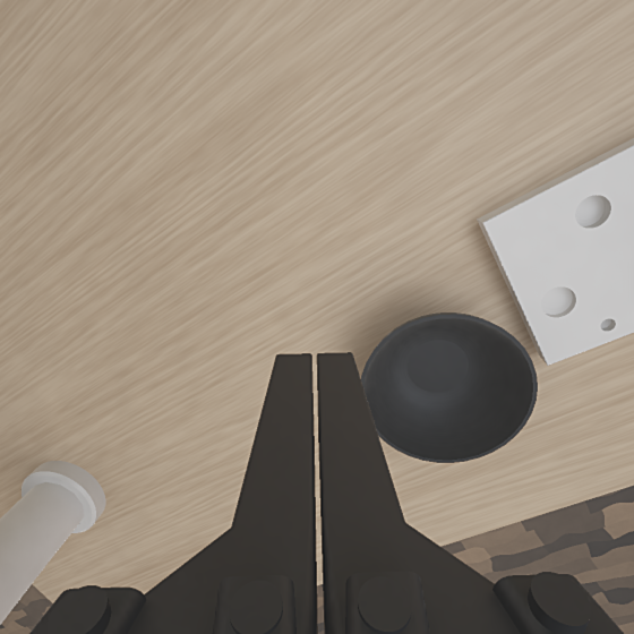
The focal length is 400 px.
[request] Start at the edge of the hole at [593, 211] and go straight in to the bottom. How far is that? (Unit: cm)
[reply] 0.9
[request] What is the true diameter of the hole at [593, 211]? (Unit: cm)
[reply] 2.2
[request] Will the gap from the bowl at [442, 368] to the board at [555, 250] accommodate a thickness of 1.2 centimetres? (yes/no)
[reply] yes
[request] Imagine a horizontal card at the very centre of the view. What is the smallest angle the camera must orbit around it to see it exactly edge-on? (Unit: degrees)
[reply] 67
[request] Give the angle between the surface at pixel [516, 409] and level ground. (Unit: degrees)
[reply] 72
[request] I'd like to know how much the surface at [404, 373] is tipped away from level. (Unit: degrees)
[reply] 6
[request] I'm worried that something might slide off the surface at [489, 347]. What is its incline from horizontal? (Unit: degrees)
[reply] 46
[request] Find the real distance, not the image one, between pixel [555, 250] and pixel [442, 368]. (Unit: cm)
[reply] 12.4
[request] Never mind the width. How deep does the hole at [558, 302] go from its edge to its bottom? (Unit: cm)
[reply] 0.6
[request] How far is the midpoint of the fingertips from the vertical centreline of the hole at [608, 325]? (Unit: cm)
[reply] 19.5
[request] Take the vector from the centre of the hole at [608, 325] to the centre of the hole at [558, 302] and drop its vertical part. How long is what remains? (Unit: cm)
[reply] 4.1
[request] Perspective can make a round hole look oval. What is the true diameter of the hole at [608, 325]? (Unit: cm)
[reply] 1.0
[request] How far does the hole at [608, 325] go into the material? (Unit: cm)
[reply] 0.6
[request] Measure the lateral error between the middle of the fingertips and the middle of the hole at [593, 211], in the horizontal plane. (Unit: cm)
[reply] 15.6
